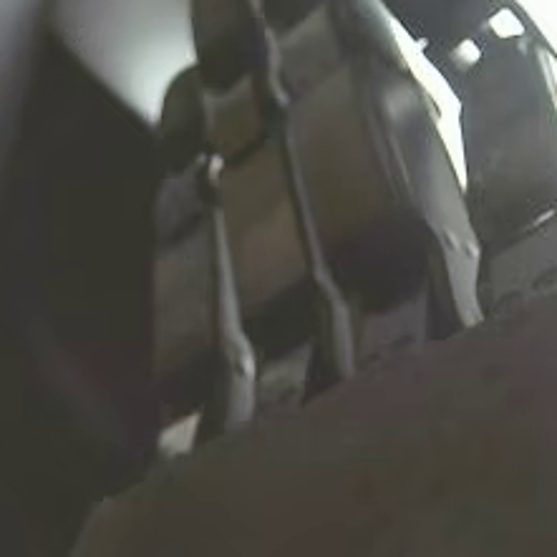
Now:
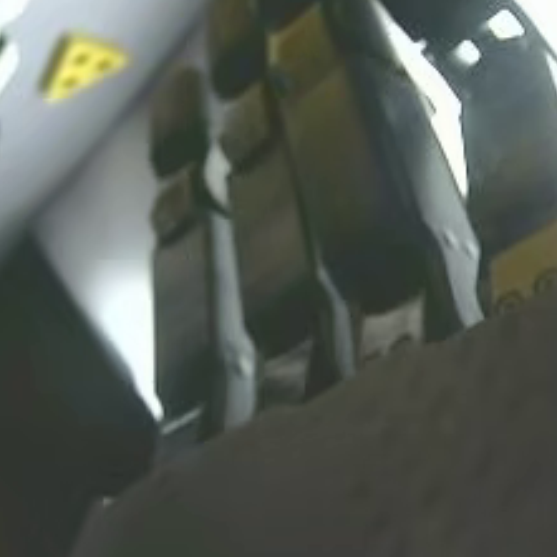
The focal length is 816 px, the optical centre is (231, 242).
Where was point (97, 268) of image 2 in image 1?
[121, 50]
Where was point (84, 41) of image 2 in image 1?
out of view
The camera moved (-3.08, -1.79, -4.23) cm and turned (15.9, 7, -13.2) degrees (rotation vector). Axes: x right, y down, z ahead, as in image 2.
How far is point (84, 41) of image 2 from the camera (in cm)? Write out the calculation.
In image 1: out of view, so can't triangulate
Depth by eye ≈ 43.4 cm
